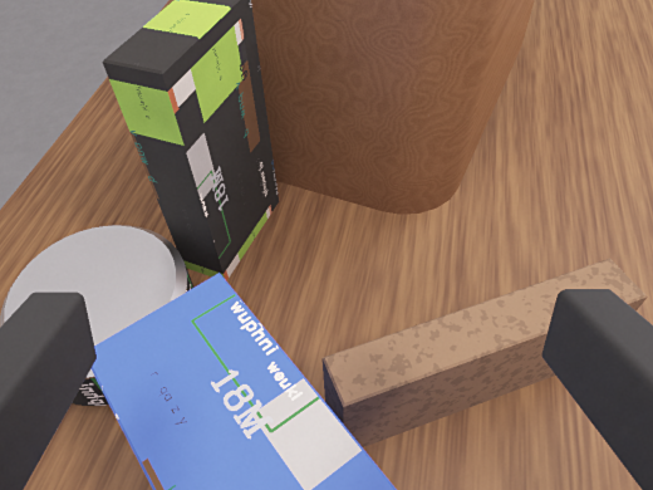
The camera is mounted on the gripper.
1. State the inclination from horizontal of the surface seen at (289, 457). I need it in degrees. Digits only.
0
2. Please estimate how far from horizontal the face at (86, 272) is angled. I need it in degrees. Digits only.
0
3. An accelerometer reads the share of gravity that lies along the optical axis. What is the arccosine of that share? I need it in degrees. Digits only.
41
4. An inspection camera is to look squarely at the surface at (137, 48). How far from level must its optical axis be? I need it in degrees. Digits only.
90
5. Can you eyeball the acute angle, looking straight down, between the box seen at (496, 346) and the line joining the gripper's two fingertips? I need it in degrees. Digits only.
18
